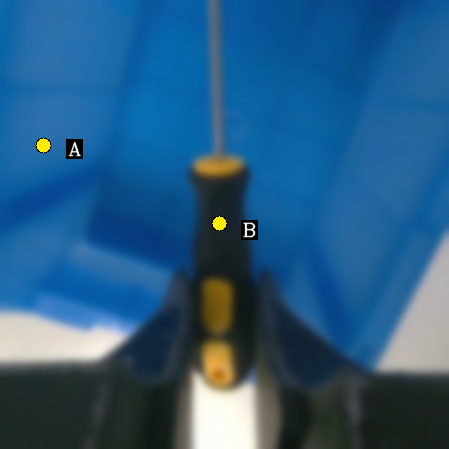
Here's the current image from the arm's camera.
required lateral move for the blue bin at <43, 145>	Left.
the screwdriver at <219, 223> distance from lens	4.6 inches.
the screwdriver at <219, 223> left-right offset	0.1 inches left.
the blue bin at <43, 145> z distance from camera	6.6 inches.
